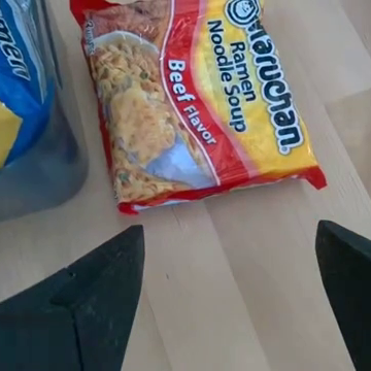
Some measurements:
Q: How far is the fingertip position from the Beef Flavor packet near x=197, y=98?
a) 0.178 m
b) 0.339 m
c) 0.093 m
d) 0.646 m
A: c)
